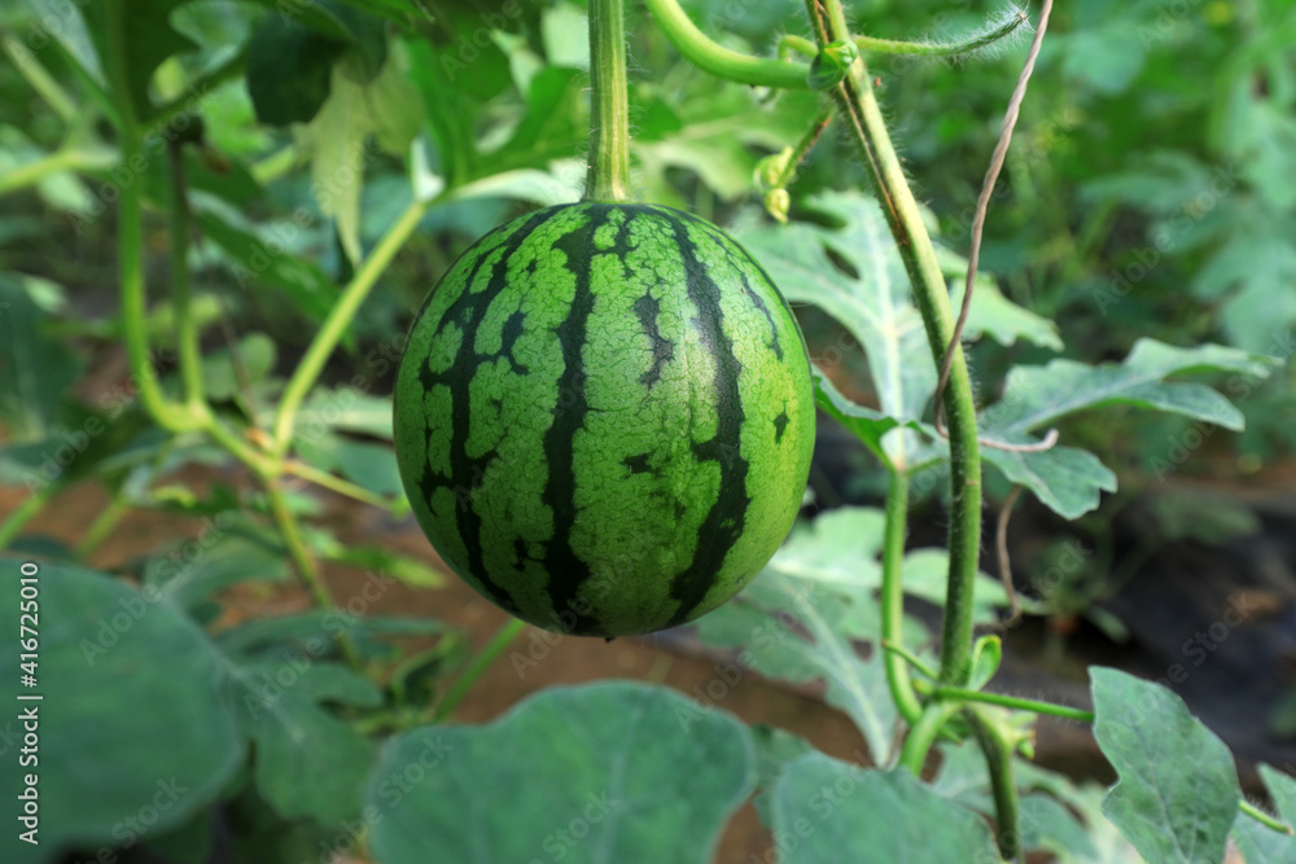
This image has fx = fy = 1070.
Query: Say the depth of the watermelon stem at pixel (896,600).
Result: Its depth is about 48.1cm.
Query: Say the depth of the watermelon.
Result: Its depth is about 35.1cm.
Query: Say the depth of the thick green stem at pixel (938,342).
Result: Its depth is about 37.7cm.
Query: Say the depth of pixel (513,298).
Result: Its depth is about 36.9cm.
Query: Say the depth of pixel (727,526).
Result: Its depth is about 36.8cm.
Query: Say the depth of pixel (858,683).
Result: Its depth is about 59.3cm.
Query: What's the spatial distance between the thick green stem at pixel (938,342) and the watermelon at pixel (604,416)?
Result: ~12.3cm
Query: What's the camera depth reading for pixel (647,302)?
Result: Roughly 36.4cm from the viewpoint.
